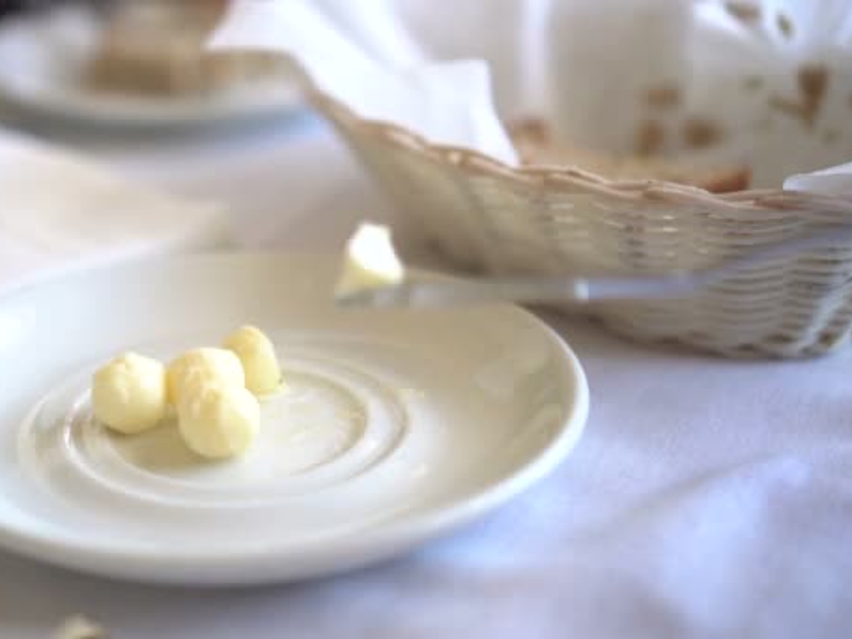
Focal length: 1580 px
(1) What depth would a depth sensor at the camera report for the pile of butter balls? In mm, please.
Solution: about 341 millimeters
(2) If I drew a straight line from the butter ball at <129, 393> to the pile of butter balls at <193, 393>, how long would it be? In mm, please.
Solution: about 15 millimeters
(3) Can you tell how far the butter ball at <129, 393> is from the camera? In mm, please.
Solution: about 346 millimeters
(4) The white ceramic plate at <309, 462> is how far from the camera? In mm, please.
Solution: about 339 millimeters
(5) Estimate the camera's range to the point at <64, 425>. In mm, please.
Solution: about 361 millimeters
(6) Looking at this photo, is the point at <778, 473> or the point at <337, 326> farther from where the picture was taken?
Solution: the point at <337, 326>
